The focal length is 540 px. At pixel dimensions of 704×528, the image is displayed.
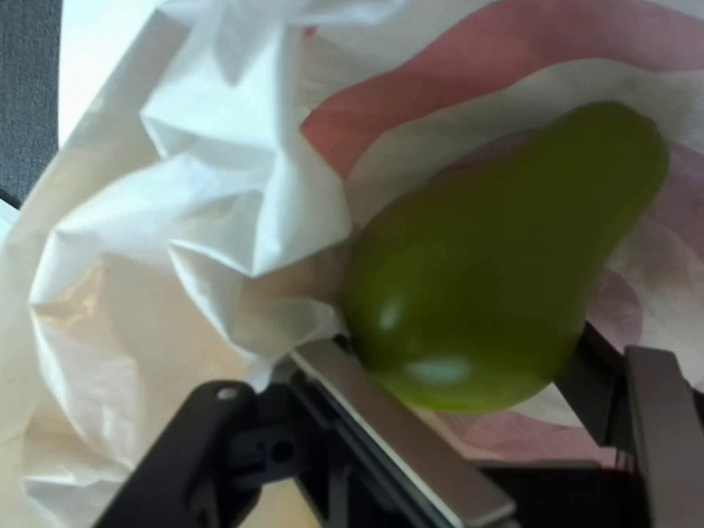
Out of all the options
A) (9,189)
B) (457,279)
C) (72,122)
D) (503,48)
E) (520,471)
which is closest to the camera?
(520,471)

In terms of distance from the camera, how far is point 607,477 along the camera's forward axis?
0.092 metres

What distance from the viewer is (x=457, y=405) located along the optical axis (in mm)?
132

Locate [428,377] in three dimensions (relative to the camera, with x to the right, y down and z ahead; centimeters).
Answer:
(1.8, 2.7, 12.7)

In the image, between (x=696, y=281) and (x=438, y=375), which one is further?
(x=696, y=281)

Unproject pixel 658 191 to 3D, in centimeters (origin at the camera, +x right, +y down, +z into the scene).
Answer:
(8.1, -1.9, 14.2)

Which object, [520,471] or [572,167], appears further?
[572,167]

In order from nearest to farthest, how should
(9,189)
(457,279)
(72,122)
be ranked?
(457,279), (72,122), (9,189)

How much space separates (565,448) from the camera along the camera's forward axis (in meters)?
0.199

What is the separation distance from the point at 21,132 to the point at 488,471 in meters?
1.416

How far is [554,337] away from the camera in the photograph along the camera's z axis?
126mm

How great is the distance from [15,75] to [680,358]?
1.361 meters

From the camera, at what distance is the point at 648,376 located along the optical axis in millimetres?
118

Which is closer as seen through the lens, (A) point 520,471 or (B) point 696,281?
(A) point 520,471

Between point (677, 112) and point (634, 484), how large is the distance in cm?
10.2

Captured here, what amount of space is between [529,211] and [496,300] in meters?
0.023

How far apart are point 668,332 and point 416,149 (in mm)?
98

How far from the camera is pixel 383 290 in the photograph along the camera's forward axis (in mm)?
129

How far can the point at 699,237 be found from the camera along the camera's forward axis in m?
0.154

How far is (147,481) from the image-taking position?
0.084 meters

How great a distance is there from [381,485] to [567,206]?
80mm

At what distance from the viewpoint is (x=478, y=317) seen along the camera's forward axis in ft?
0.402

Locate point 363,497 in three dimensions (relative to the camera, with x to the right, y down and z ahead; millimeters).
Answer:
(2, 43, 99)
